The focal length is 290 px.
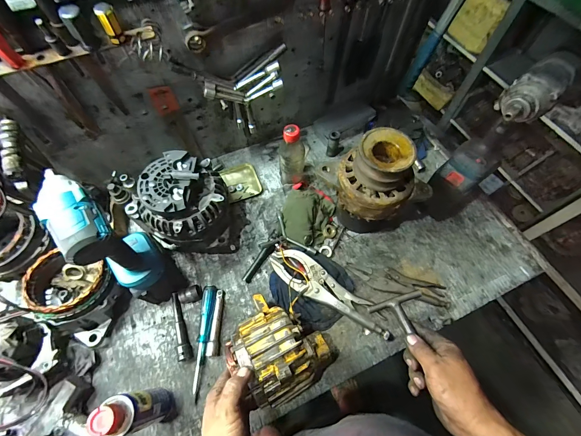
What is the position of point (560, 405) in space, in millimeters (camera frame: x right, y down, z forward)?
(1185, 825, 1257)

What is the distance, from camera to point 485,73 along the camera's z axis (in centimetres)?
124.4

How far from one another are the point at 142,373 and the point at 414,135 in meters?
0.802

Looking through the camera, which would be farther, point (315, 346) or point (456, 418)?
point (315, 346)

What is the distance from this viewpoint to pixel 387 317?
0.568 meters

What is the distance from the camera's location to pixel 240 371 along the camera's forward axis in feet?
1.300

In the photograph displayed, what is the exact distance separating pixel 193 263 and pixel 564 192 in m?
1.411

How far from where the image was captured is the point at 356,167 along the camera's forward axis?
0.507 meters

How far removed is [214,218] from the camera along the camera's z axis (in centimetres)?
53.1

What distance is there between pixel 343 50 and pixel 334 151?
232 millimetres

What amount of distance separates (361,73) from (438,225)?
1.317 feet

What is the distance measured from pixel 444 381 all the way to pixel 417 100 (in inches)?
62.50

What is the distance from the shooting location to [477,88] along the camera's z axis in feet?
4.330

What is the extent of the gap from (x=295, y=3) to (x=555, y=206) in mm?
1372

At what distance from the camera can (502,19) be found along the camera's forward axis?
1094 mm

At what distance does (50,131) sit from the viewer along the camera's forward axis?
19.66 inches

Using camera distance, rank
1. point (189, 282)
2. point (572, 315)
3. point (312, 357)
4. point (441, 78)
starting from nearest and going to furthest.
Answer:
point (312, 357) < point (189, 282) < point (572, 315) < point (441, 78)

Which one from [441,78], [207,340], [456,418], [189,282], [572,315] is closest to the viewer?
[456,418]

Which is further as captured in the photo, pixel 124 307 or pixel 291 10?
pixel 124 307

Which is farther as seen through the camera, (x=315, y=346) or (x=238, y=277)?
(x=238, y=277)

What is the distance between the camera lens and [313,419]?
1.170 m

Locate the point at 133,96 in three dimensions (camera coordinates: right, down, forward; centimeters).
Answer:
(-28.2, -21.7, 51.5)

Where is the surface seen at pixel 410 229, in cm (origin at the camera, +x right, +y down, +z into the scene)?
(27.6, 2.8, 65.9)
